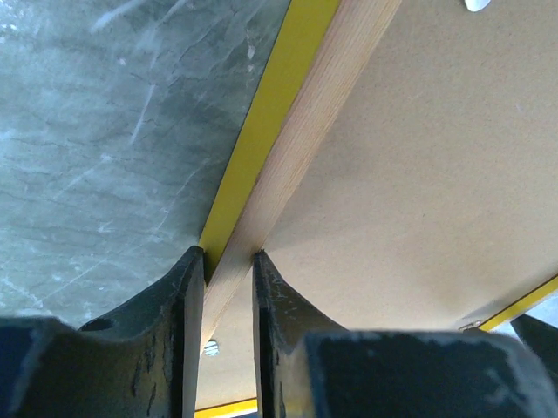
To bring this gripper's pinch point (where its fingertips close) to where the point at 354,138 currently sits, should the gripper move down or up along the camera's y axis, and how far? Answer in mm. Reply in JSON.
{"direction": "up", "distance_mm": 43}

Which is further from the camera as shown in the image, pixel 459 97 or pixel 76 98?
pixel 459 97

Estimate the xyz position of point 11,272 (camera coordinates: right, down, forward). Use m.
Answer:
(-0.100, 0.024, 0.131)

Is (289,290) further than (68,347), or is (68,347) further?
(289,290)

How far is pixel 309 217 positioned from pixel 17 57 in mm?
111

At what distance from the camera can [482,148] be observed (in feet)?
0.527

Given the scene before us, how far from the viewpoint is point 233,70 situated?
103 millimetres

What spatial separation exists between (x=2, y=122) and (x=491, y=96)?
0.507 feet

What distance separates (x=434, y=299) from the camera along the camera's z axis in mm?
284

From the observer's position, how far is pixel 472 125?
14.8 cm

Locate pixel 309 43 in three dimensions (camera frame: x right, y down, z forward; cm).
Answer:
(0.7, -4.1, 9.4)

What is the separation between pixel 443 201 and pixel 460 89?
0.064 m

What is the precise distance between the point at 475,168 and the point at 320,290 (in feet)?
0.320

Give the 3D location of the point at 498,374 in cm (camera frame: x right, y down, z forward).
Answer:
(1.8, 1.4, 3.3)

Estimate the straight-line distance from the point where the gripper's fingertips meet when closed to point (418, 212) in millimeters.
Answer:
93

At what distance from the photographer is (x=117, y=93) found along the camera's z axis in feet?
0.315

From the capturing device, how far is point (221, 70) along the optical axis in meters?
0.102

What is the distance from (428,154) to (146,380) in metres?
0.132

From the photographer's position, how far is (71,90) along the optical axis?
0.091m

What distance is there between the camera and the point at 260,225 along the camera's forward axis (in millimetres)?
135

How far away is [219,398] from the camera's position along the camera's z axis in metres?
0.296

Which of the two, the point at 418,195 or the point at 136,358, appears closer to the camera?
the point at 136,358

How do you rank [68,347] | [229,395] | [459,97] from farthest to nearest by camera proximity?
[229,395] → [459,97] → [68,347]

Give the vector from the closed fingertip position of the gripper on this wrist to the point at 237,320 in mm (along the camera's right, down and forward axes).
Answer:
(-4, 43, 57)

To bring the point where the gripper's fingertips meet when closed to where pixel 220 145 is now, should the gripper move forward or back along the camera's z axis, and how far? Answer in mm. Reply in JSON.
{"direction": "back", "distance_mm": 26}

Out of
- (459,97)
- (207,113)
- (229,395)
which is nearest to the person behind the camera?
(207,113)

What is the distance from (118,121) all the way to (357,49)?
0.219 ft
